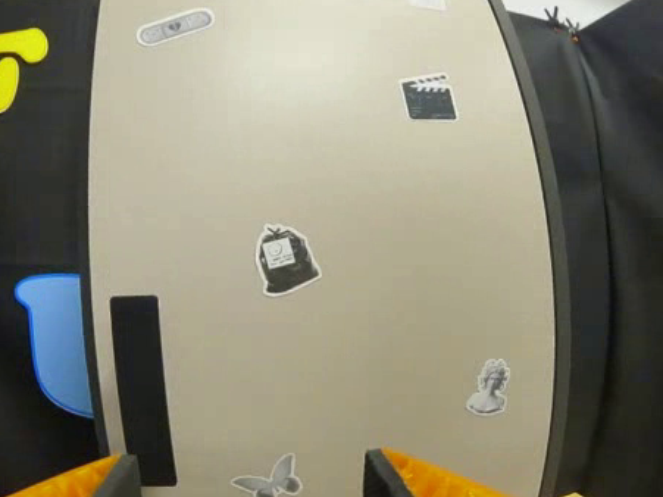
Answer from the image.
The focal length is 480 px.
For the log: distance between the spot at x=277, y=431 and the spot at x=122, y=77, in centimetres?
about 34.3 centimetres
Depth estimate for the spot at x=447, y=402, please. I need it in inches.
about 13.9 inches
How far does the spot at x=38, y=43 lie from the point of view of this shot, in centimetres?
about 77.0 centimetres
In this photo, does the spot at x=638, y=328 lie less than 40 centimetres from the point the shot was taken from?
no
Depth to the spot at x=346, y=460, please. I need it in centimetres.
about 33.4 centimetres
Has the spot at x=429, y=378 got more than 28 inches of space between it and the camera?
no
